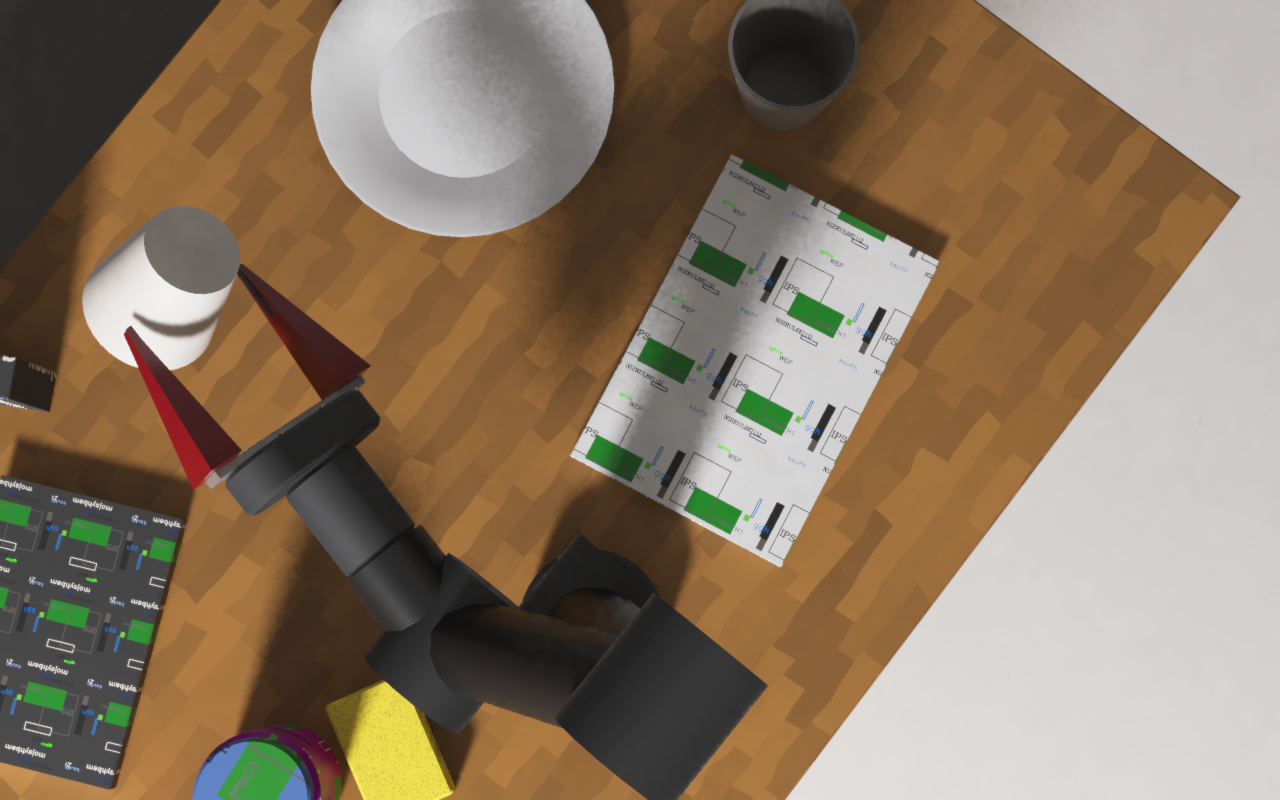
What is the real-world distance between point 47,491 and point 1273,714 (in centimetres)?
142.2

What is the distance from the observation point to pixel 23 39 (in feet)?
5.813

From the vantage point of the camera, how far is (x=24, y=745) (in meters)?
1.325

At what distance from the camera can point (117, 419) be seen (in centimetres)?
136.5

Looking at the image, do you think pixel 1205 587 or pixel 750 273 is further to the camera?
pixel 1205 587

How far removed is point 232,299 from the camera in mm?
1373

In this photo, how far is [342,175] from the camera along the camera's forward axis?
136.2cm

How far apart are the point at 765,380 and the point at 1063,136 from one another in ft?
0.916

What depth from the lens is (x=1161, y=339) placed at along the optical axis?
2.209 metres

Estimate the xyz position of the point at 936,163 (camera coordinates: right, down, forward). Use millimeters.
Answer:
(212, -169, 1380)

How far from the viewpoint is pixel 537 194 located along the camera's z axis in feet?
4.473

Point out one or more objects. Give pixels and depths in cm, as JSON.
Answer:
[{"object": "sponge", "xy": [390, 746], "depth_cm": 131.3}, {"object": "plate", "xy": [462, 107], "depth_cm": 138.2}]

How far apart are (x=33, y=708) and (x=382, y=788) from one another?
249mm

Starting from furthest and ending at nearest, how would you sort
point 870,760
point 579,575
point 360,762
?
point 870,760 > point 360,762 > point 579,575

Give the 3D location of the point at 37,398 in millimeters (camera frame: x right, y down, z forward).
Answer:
(-417, -1, 1334)

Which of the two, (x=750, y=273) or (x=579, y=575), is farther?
(x=750, y=273)

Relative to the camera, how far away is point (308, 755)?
1.253 metres

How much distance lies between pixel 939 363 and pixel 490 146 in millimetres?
356
